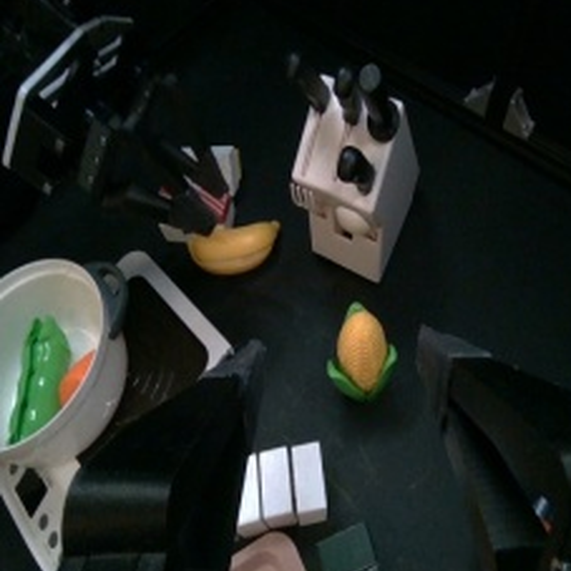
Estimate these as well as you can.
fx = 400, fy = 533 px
Guess the length of the banana. No need to be exact.
I make the banana about 8cm.

which one closer to camera, the black table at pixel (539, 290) or the corn?
The nearer one is the corn.

I want to know how far the white knife block is from the camera. No need to be exact.
31cm or so.

